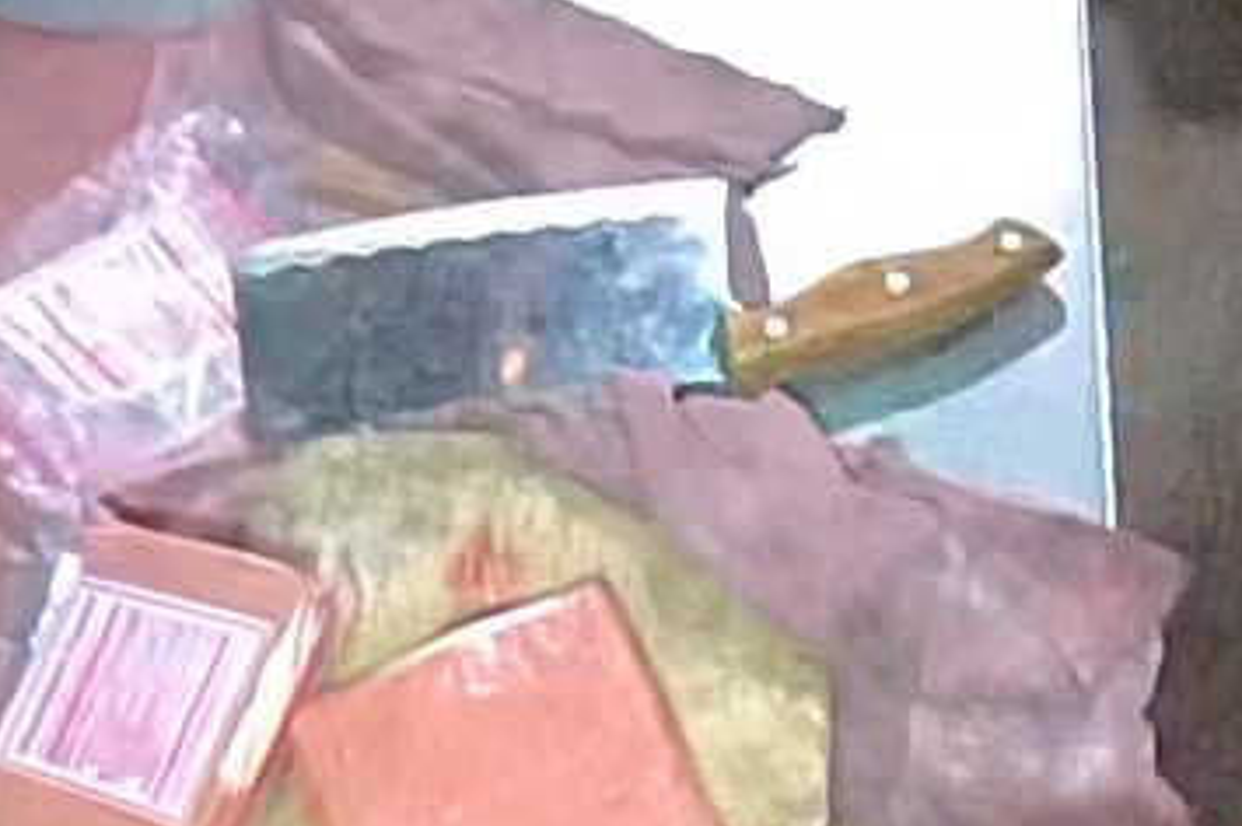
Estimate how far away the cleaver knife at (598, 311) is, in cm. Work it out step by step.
Edge pixels: (238, 343), (1059, 268)
Physical size across the line of sight ≈ 28.4 cm
Size in pixels = √((1059 − 238)² + (343 − 268)²) = 824 px
Focal length ≈ 2000 px
Distance from the camera = focal length × physical size / size in pixels = 2000 × 28.4 / 824 = 68.9 cm
